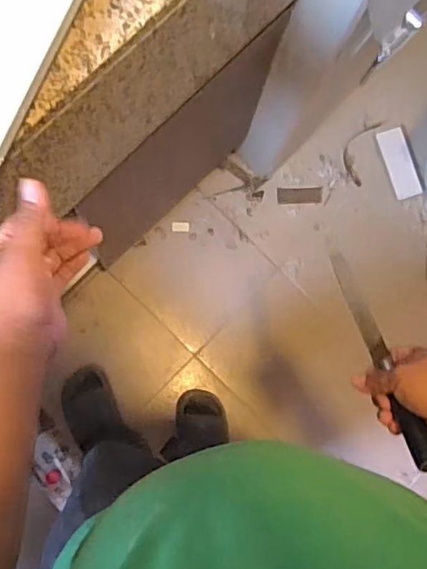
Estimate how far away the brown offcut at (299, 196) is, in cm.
144.3
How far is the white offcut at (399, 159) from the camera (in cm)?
146.5
